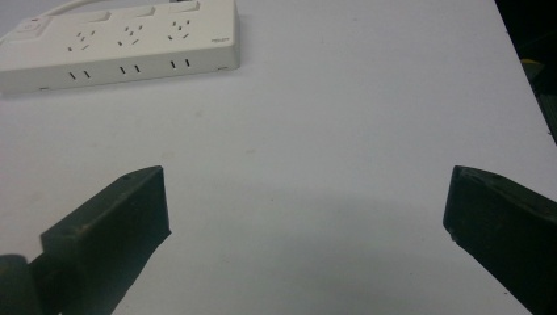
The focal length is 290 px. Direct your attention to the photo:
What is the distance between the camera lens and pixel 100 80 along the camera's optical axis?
9.84 inches

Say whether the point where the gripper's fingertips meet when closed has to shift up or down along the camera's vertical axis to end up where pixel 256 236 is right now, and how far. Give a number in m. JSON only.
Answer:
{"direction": "down", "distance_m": 0.039}

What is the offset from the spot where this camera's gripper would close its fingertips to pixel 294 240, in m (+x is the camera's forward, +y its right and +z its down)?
(0.048, 0.001, 0.041)

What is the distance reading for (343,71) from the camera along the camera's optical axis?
0.798ft

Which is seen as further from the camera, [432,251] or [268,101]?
[268,101]

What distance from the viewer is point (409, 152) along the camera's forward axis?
7.50 inches

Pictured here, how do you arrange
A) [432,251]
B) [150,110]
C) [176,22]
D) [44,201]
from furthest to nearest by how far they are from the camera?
[176,22] > [150,110] > [44,201] > [432,251]

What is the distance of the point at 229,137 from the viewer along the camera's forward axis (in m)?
0.21

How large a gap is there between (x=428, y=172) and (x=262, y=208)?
0.353 ft

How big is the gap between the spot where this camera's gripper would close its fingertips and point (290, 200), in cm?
6.6

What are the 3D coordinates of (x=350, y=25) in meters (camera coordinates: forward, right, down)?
(0.284, 0.072, -0.131)

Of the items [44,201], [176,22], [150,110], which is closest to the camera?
[44,201]

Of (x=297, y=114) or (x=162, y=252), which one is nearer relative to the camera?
(x=162, y=252)

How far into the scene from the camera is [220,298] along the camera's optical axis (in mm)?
145

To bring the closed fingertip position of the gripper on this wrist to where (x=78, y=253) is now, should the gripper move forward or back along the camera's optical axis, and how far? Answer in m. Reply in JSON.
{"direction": "back", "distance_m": 0.056}

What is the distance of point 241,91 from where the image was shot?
0.24 meters

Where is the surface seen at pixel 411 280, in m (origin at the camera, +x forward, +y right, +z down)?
(0.144, 0.068, 0.063)

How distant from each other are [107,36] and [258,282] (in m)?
0.25

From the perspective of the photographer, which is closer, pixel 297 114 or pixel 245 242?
pixel 245 242

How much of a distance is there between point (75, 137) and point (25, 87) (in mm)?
86

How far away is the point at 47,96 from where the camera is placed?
0.25 meters

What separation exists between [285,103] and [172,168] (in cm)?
9.7

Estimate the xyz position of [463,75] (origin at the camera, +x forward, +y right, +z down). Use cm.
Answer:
(23.2, 15.1, -6.7)

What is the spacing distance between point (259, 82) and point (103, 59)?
0.13 m

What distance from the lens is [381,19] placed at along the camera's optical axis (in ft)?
0.94

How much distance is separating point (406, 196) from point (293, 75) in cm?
13.4

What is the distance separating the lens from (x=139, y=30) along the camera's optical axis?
0.26 meters
